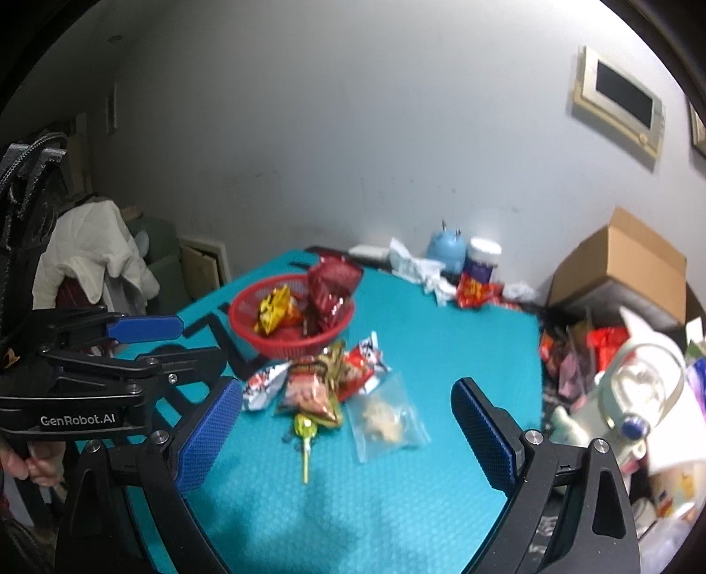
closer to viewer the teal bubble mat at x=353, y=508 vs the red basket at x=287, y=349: the teal bubble mat
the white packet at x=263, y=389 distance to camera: 11.1 inches
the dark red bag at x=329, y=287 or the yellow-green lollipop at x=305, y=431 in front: the yellow-green lollipop
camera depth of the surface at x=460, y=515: 7.1 inches
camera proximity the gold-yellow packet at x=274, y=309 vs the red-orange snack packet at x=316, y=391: the red-orange snack packet
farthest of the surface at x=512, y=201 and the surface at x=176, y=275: the surface at x=176, y=275
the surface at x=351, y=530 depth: 7.1 inches
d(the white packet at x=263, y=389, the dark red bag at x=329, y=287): 5.8 inches
